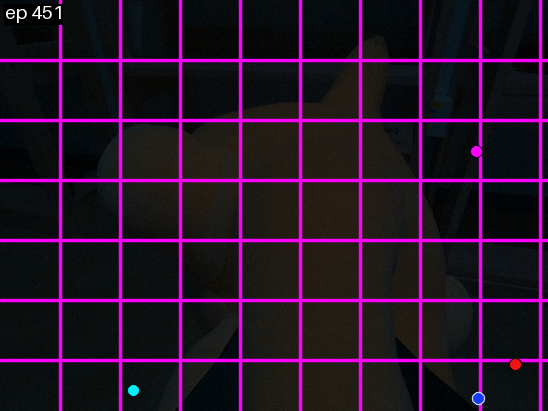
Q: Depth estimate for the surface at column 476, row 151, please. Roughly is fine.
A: It's roughly 667 mm from the lens.
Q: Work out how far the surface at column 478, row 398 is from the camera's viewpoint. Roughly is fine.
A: Its depth is about 632 mm.
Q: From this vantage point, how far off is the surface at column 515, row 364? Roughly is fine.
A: 688 mm or so.
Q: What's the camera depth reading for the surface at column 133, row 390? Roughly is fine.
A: Roughly 644 mm.
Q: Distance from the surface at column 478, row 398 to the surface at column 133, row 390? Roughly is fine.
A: Somewhere around 651 mm.
